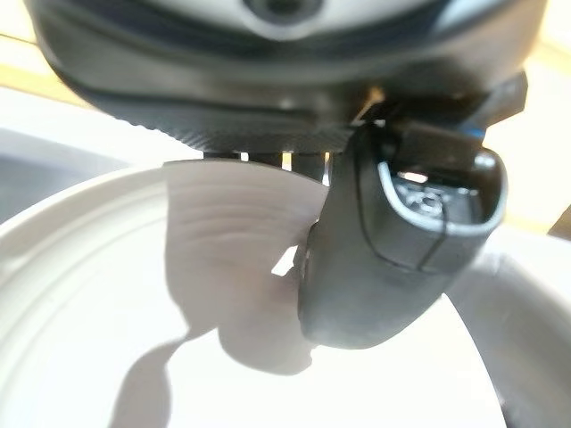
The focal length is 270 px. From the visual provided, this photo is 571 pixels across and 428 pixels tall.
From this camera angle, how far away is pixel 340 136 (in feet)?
0.246

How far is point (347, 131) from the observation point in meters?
0.071

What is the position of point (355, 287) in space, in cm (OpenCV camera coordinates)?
(1.5, 1.6, 7.1)

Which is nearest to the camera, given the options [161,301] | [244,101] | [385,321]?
[244,101]

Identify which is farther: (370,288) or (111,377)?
(111,377)

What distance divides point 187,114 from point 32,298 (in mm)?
82

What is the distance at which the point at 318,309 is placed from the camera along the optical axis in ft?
0.279

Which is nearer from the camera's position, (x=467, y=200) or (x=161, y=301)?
(x=467, y=200)

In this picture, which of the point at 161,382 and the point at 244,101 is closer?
the point at 244,101

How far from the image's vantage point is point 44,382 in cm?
8.8

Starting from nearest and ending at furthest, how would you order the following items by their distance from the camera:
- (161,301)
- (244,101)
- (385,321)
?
(244,101)
(385,321)
(161,301)

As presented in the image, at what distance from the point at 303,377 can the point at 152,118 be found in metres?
0.104

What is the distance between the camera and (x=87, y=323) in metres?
0.101

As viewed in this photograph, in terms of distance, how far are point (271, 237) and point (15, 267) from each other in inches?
3.08

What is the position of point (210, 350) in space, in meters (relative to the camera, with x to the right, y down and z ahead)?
(-0.036, 0.051, 0.112)

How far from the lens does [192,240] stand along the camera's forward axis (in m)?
0.113

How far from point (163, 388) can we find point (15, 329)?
52mm

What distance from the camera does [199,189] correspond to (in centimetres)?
9.9

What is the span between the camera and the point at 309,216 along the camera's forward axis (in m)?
0.111

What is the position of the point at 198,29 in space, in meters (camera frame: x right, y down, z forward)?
(-0.015, -0.030, 0.042)

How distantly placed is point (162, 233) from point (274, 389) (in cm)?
7.5

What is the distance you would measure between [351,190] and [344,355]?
7.8 centimetres

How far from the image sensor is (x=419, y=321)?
0.115 metres
